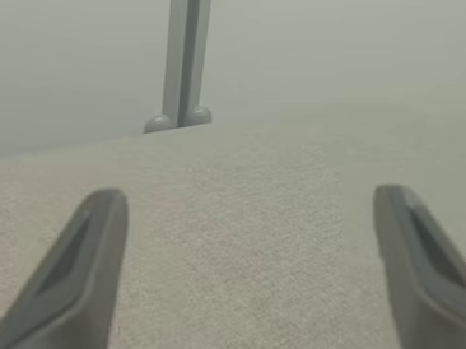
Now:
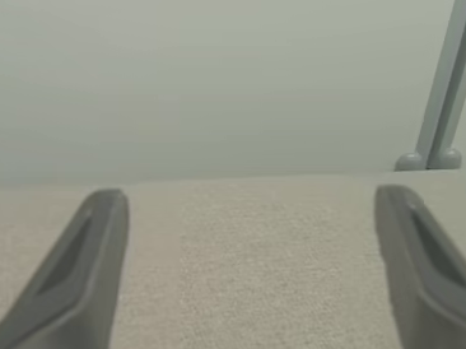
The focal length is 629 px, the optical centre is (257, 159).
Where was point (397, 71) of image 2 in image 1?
[126, 32]
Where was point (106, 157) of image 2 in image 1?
out of view
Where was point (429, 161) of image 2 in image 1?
[179, 120]
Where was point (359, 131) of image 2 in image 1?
[96, 101]
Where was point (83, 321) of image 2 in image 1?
on the gripper
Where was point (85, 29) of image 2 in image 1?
out of view
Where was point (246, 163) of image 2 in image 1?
out of view
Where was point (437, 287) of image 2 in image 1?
on the gripper
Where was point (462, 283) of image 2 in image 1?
on the gripper
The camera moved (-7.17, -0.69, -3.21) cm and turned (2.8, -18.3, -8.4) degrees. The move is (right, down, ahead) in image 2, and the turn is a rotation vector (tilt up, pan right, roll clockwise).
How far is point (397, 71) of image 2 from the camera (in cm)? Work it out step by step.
Same point in image 1: (126, 32)
Lens distortion: small
Without the rotation = (126, 32) rotated by (-2.8, 18.3, 8.4) degrees = (346, 62)
Disparity in x = 346 - 397 = -51 px
Pixels from centre = 346 - 257 = 89 px
Depth = (focal length * move right - pixels from centre * move ahead) / disparity = (629 * (-7.17) - 89 * (-3.21)) / (-51) = (-4509.93 - (-285.69)) / (-51) = -4224.24 / (-51) = 82.8 cm
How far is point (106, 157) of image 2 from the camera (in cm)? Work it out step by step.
Same point in image 1: out of view, so can't triangulate
Estimated depth ≈ 73.5 cm
